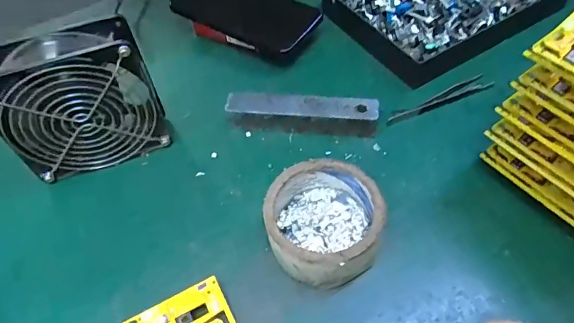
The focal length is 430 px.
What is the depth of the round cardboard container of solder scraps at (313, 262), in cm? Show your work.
Opposite edges: (322, 158), (322, 288)
Physical size ≈ 9.8 cm
Size in the image = 288 - 158 = 130 px
Depth = focal length * physical size / size in the image = 430 * 9.8 / 130 = 32.4 cm
